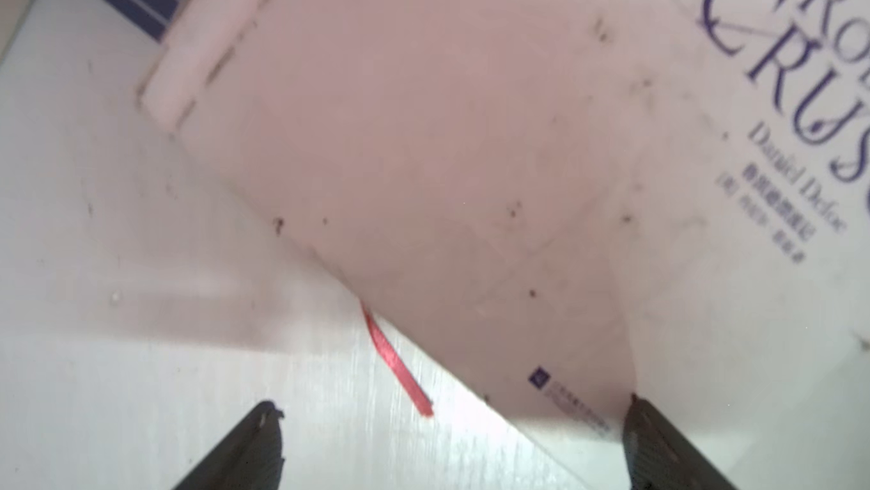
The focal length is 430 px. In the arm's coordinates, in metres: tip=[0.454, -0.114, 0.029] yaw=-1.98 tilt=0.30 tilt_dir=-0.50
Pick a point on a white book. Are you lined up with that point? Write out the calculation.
White book: pixel (496, 107)
Where the gripper would land: (444, 377)
Gap right in the image: about 0.010 m
Gap up in the image: about 0.065 m
Image right, in the arm's axes = (cos(yaw), sin(yaw)) = (cos(-1.98), sin(-1.98)) = (-0.398, -0.917)
Image up, in the arm's axes = (-sin(yaw), cos(yaw)) = (0.917, -0.398)
Move = gap right * image right + gap up * image up = 0.010 * (-0.398, -0.917) + 0.065 * (0.917, -0.398) = (0.056, -0.035) m
New position = tip + move = (0.454, -0.114) + (0.056, -0.035) = (0.510, -0.149) m
Length of the move = sqrt(0.056^2 + (-0.035)^2) = 0.066 m
Lined up (within 0.02 m)? 0.066 >= 0.02, so no
